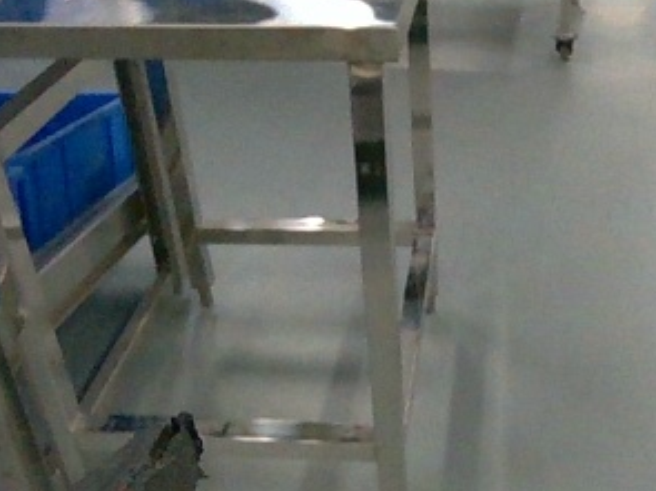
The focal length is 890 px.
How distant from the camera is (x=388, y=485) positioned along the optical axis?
1280 millimetres

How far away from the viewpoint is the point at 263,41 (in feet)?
3.116

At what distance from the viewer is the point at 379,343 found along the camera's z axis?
1.133 m

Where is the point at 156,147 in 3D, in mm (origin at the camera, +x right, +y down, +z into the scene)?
(-306, -179, 1702)

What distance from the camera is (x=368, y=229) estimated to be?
1047 mm

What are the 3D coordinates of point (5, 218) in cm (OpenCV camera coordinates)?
(-38.0, -3.2, 114.4)

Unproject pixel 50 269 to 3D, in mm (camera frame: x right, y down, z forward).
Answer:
(-434, 38, 1509)

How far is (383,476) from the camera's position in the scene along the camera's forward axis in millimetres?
1268

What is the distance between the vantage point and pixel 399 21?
3.141ft

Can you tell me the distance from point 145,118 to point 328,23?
79.3 centimetres

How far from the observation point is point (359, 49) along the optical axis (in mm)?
932

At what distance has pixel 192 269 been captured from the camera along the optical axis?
1.846m

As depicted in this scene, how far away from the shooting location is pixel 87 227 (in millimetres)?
1645
